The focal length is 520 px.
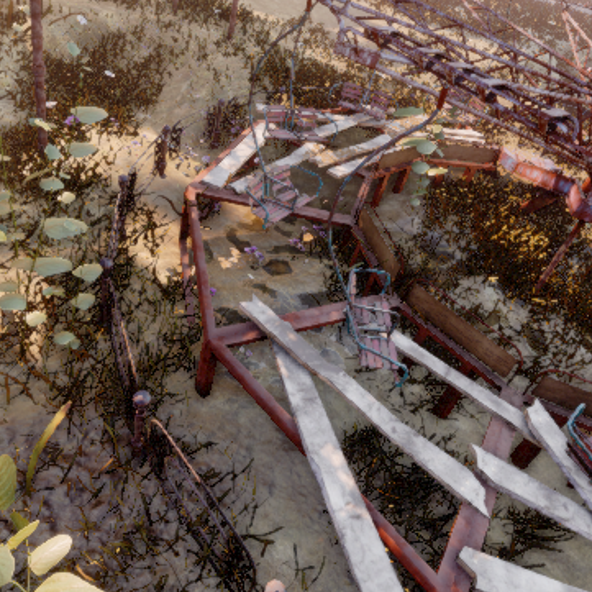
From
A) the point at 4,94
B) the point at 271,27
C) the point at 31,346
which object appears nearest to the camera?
the point at 31,346

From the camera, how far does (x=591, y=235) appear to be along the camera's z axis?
1117 centimetres

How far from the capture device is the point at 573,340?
851 cm

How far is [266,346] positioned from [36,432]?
9.34 feet

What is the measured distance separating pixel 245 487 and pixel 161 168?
629 centimetres

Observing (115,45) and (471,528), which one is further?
(115,45)

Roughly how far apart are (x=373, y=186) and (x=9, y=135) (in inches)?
290

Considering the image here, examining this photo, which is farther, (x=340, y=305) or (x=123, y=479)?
(x=340, y=305)

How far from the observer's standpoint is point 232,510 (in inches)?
194

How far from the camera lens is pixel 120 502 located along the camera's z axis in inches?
189

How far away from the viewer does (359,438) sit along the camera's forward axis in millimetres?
6155

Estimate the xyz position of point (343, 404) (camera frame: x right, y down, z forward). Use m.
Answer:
(0.60, 1.35, 6.93)

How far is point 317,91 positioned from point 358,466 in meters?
9.86

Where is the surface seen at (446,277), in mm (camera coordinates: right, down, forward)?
(2572, -354, 9105)

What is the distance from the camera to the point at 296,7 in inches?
776

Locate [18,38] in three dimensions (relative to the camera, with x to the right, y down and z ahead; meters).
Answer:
(-6.15, -5.72, 10.91)

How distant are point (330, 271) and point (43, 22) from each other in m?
9.86

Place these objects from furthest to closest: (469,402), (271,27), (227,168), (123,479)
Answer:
(271,27) > (227,168) > (469,402) > (123,479)

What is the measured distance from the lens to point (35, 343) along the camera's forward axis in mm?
6539

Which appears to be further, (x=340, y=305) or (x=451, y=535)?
(x=340, y=305)

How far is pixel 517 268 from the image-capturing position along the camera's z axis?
30.1ft

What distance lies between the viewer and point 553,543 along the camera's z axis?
6482mm

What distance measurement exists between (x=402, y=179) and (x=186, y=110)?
5.36 meters
